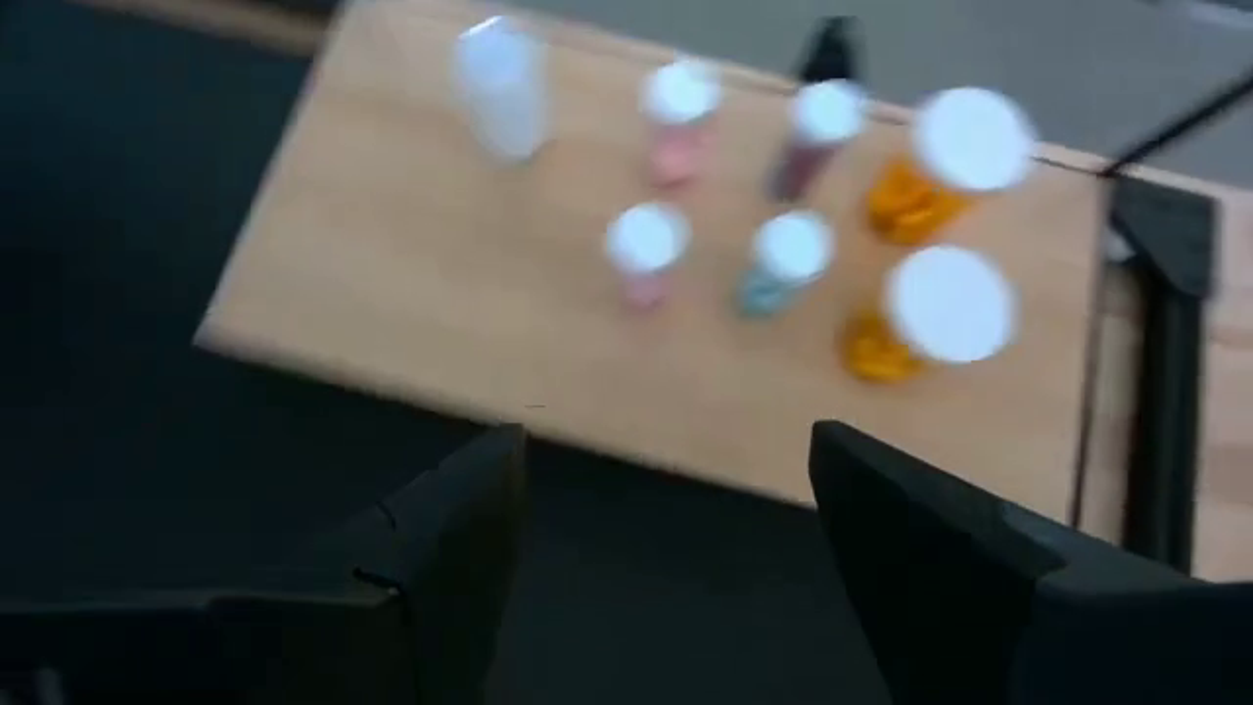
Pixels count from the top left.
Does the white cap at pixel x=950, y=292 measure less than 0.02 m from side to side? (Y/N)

N.

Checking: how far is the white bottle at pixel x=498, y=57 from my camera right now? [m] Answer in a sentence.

The distance between the lens and the white bottle at pixel x=498, y=57 is 0.257 m.

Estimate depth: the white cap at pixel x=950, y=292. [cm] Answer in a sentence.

The distance between the lens and the white cap at pixel x=950, y=292 is 23.3 cm.

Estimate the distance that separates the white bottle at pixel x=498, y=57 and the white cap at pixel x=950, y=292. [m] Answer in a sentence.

Between the white bottle at pixel x=498, y=57 and the white cap at pixel x=950, y=292, the distance is 0.198 m.

